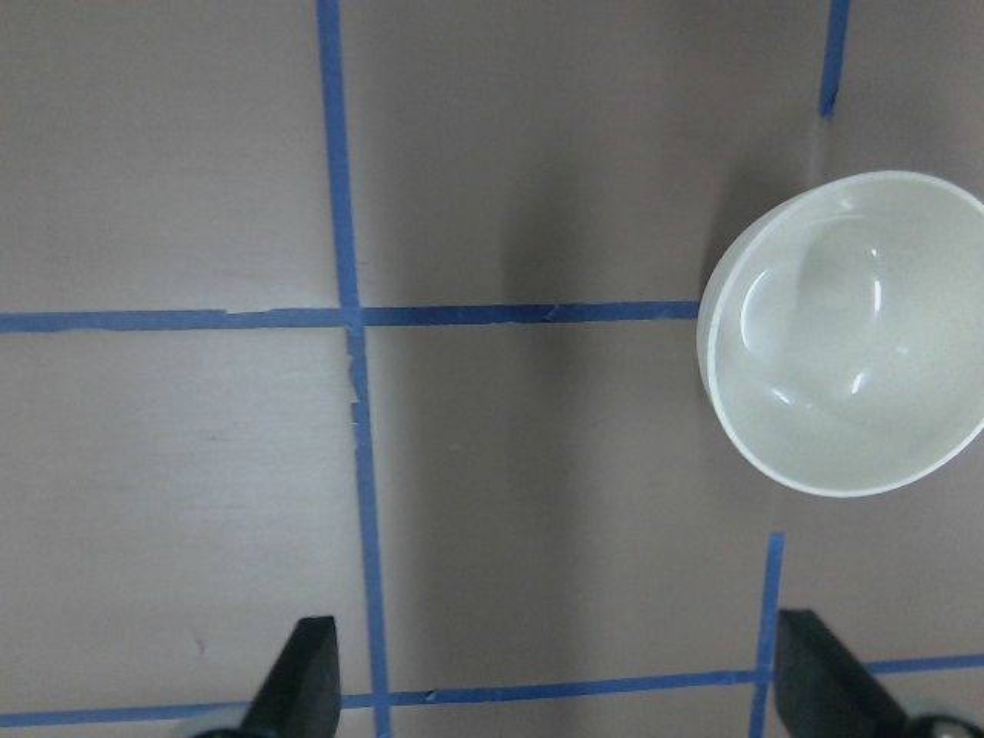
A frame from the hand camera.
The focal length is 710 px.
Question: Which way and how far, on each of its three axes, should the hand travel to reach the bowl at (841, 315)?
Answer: Right 0.184 metres / up 0.063 metres / forward 0.251 metres

